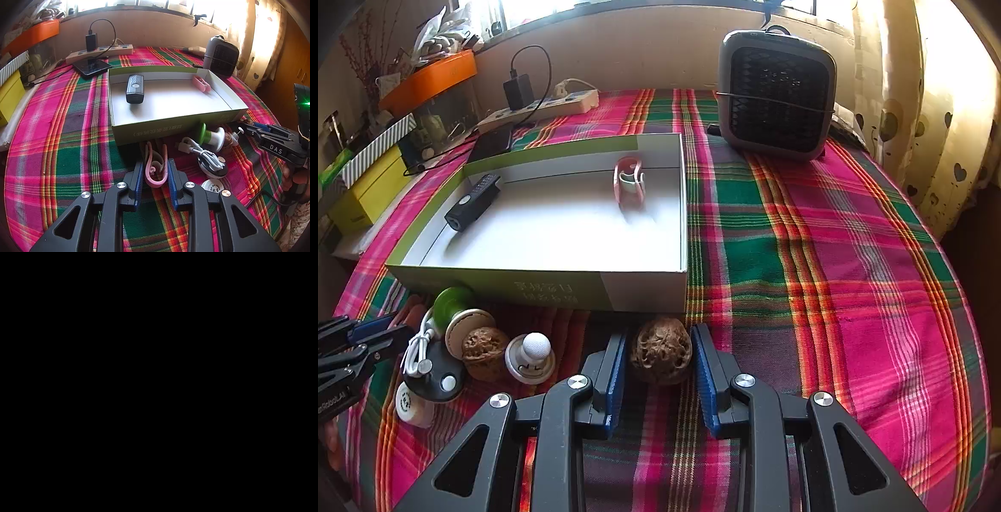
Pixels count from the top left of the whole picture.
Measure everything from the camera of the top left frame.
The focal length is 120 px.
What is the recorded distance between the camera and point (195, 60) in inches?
16.46

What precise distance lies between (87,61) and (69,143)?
0.941ft

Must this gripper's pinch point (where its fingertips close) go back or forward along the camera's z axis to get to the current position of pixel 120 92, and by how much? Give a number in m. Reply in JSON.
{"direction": "forward", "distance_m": 0.069}

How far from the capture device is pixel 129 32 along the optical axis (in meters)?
0.402

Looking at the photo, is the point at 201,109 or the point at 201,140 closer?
the point at 201,140

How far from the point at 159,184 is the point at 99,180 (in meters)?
0.064

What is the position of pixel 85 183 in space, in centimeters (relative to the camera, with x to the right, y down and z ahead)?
(-7.6, 5.7, 10.5)

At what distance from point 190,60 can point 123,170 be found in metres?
0.456

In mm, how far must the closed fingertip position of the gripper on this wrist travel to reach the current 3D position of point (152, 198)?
40

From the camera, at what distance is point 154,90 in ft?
0.706

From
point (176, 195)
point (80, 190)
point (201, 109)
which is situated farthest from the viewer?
point (201, 109)

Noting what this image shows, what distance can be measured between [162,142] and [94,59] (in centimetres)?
33.3

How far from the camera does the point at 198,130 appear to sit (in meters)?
0.141

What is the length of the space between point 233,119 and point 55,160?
11.53 inches

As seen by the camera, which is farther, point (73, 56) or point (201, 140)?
point (73, 56)

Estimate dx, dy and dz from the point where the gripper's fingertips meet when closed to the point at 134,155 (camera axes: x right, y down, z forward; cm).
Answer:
(-2.3, -0.8, 0.5)

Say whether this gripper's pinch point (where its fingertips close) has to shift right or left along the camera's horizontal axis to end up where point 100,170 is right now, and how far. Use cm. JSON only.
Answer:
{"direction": "left", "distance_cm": 6.0}

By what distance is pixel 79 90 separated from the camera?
0.198 meters

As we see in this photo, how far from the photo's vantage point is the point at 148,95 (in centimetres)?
20.3

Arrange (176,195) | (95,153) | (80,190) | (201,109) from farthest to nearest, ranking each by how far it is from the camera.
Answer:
1. (201,109)
2. (95,153)
3. (80,190)
4. (176,195)

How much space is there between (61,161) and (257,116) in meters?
0.424

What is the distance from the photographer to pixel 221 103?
0.227 metres

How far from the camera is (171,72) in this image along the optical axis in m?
0.237

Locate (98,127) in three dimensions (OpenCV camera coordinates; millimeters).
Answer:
(-78, -6, 151)

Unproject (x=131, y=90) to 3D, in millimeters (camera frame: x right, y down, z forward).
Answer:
(-35, -64, 171)

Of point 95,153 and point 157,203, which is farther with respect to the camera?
point 95,153

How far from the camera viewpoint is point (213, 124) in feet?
0.575
